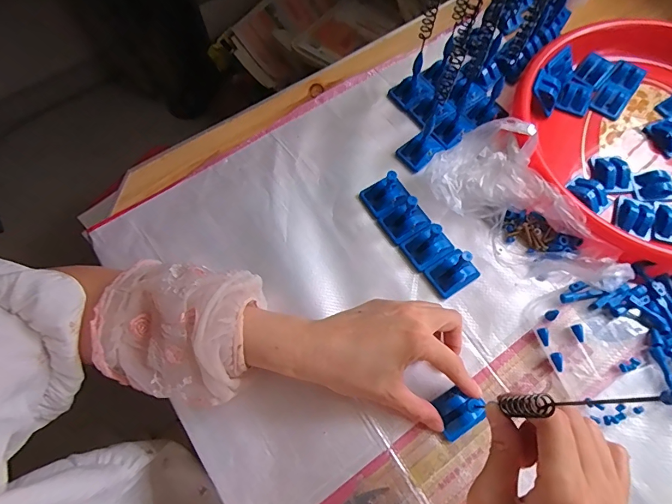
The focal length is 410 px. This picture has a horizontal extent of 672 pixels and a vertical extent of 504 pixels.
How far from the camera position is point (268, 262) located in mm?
398

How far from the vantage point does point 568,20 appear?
1.751ft

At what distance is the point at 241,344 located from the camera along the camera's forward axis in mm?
311

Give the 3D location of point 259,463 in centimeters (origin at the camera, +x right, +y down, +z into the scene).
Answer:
(-6.2, 17.1, 33.4)

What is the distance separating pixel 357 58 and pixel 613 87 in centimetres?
29.5

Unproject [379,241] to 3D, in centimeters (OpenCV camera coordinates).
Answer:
(4.4, -1.0, 41.0)

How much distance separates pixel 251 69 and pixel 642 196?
1.029 meters

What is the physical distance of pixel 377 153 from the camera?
17.70 inches

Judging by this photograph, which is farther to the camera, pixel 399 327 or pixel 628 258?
pixel 628 258

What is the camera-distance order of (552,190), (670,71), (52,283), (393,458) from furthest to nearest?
(670,71)
(552,190)
(393,458)
(52,283)

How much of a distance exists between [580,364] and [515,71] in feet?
1.109

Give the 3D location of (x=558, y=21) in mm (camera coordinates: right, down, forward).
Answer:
(280, -291, 519)

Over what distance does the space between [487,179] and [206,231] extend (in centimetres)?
27.9

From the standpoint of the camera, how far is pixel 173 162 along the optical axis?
447 millimetres

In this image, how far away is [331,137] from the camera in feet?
1.513

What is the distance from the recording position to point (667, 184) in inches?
16.35

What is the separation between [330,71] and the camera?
49.2 cm

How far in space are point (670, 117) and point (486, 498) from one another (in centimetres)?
46.7

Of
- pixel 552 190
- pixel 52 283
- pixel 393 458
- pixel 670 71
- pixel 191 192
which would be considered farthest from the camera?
pixel 670 71

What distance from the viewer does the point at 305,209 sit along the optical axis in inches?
16.61

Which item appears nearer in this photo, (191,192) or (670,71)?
(191,192)

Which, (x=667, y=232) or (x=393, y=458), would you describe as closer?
(x=393, y=458)

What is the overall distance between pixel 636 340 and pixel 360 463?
0.893 ft
